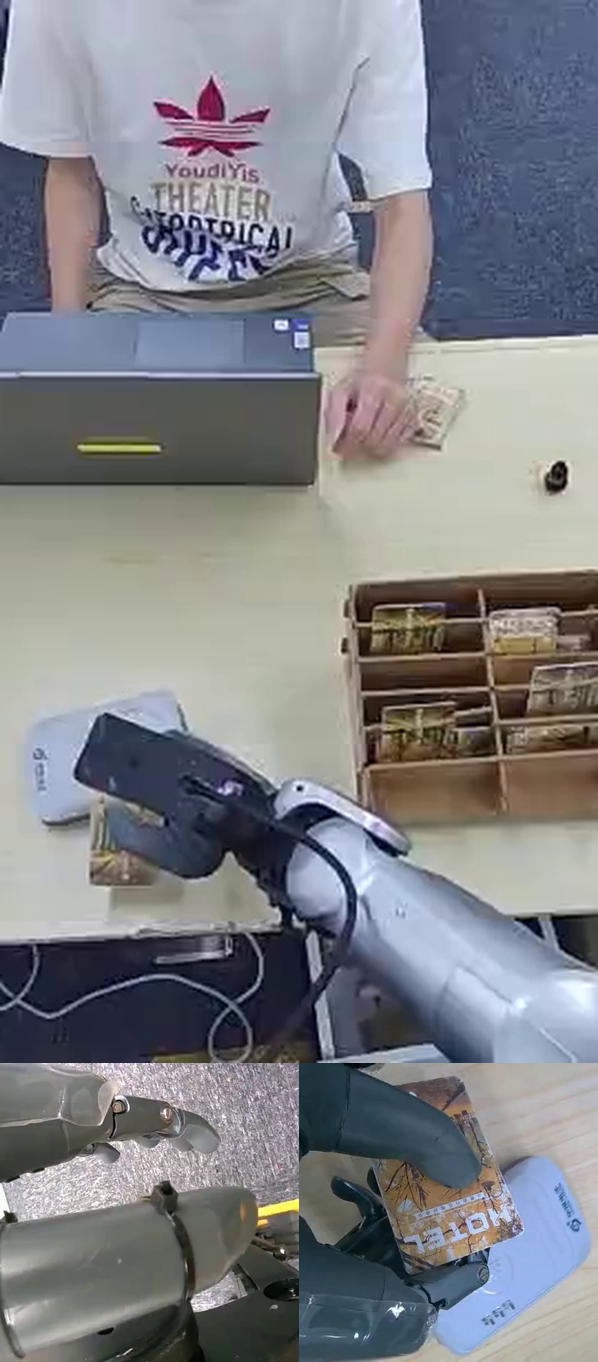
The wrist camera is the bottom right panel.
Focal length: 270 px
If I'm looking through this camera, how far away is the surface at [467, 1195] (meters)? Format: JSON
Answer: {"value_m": 0.126}
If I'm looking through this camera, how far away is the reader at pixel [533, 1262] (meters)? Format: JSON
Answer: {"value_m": 0.175}
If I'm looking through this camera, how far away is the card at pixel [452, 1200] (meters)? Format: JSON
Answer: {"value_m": 0.125}
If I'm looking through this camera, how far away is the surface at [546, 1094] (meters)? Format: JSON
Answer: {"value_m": 0.187}
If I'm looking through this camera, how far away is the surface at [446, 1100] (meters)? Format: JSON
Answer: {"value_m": 0.130}
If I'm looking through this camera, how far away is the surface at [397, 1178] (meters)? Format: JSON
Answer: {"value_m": 0.122}
